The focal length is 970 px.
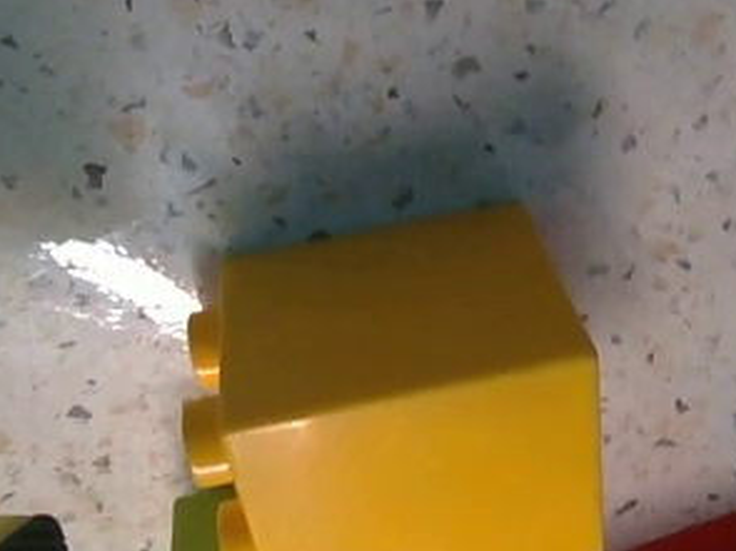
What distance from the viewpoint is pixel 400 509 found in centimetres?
10.5

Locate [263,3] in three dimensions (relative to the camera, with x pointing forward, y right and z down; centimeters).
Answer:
(10.4, -1.1, -2.9)

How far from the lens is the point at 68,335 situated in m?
0.125

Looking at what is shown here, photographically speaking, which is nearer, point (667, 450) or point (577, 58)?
point (577, 58)

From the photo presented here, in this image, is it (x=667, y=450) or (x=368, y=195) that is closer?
(x=368, y=195)

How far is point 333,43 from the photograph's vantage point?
0.107 metres

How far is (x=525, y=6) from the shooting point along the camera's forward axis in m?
0.107

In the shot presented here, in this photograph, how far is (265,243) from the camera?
0.397 feet

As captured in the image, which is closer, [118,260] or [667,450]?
[118,260]

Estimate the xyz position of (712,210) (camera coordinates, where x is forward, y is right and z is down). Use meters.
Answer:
(0.126, 0.046, -0.009)

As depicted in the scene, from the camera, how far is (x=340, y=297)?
0.364ft

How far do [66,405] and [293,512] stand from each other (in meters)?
0.043

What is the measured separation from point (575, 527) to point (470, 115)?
0.049m

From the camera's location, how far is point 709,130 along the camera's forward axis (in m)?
0.119

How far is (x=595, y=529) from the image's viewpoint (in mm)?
110

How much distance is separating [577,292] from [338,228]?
0.114ft

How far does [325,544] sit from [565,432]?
2.8 centimetres
